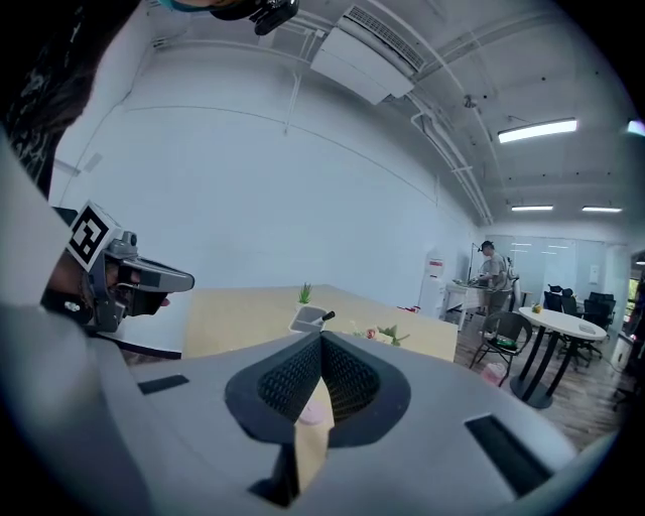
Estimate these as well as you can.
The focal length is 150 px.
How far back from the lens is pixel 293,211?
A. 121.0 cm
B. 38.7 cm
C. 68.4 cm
A.
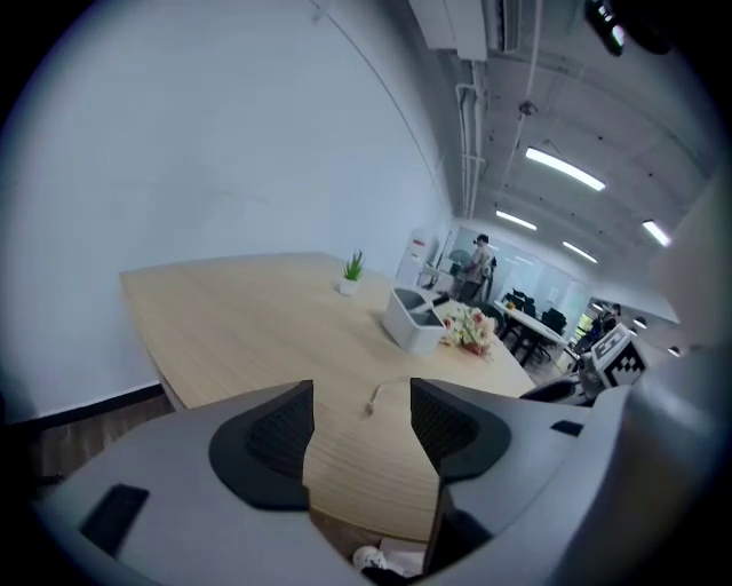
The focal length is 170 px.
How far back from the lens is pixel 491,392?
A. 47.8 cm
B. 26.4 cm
B.
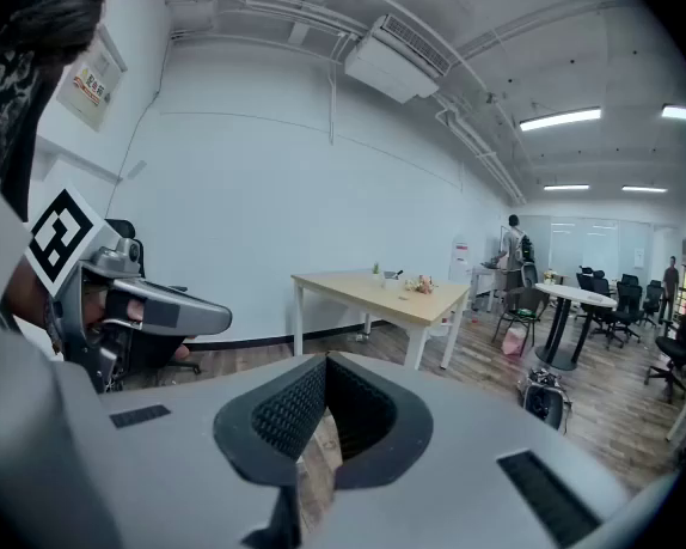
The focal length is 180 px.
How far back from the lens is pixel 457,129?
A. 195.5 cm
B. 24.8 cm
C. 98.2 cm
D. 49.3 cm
A.
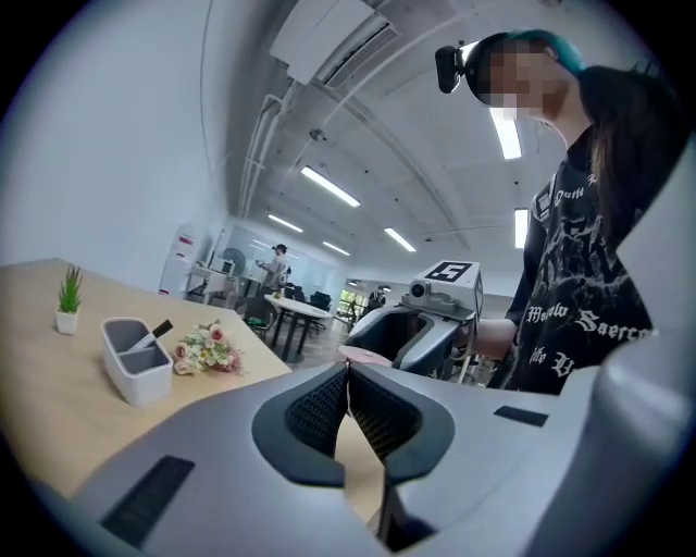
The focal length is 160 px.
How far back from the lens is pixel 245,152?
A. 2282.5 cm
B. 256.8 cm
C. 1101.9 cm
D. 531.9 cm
B.
